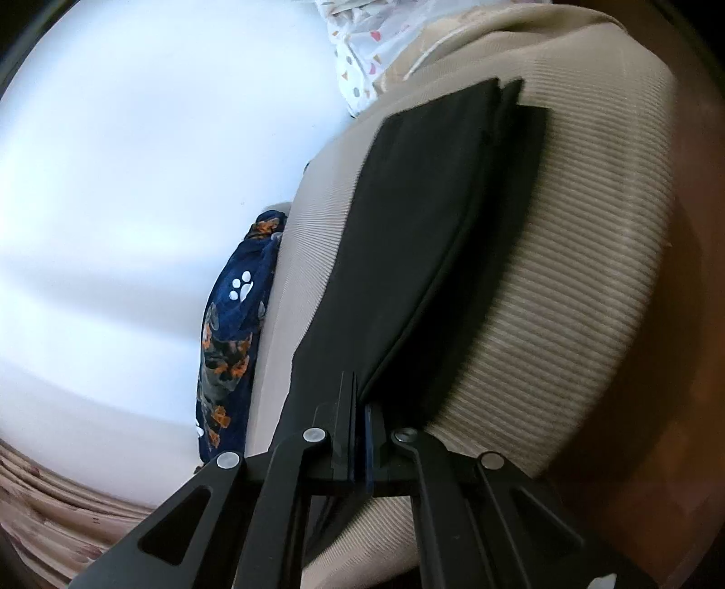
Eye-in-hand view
camera range to point (509, 400) = 9 cm
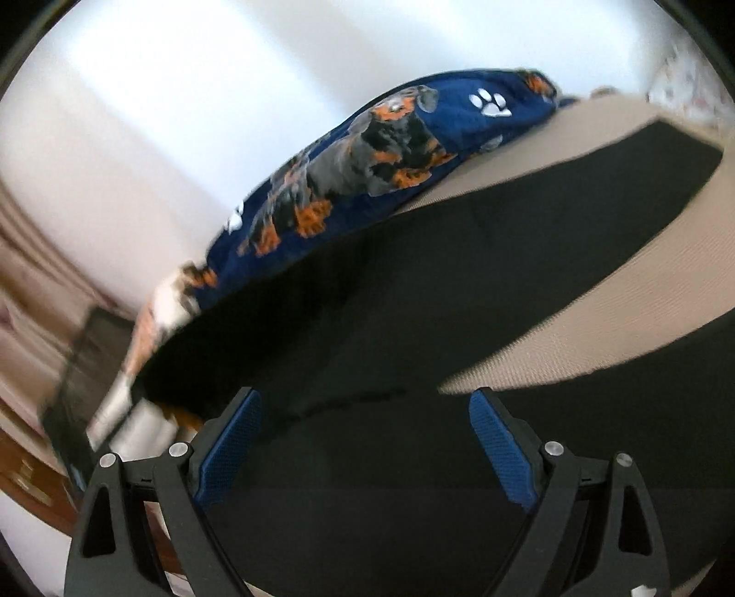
camera range to point (316, 219) = 44 cm
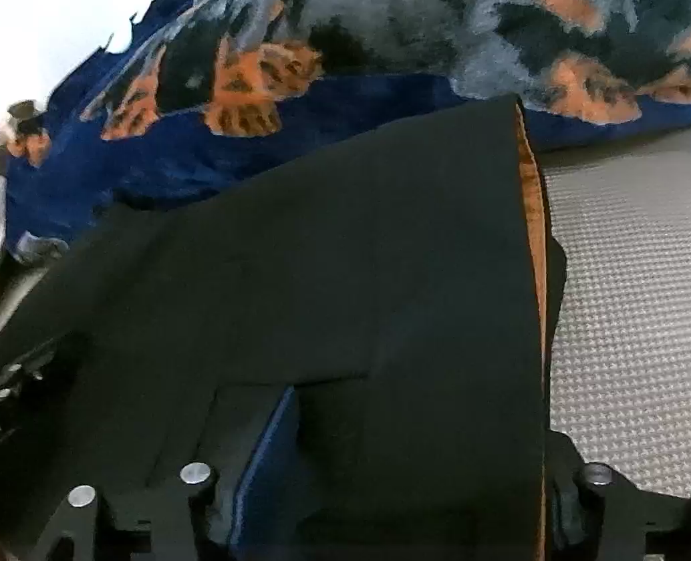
camera range to point (474, 82) = 16 cm
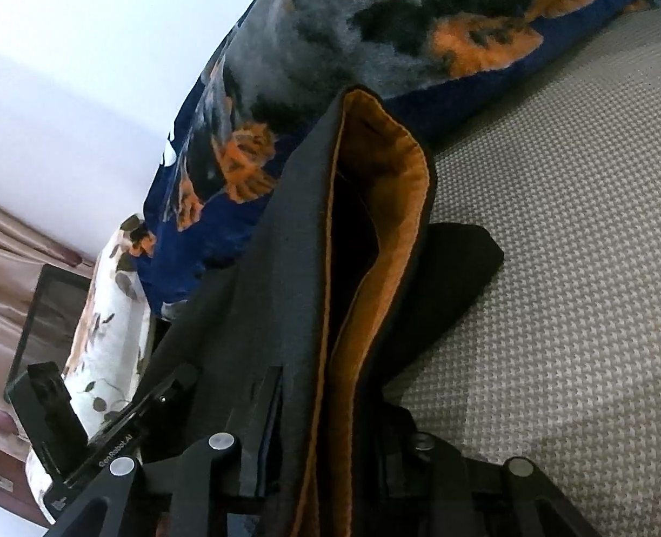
camera range to point (246, 225) = 27 cm
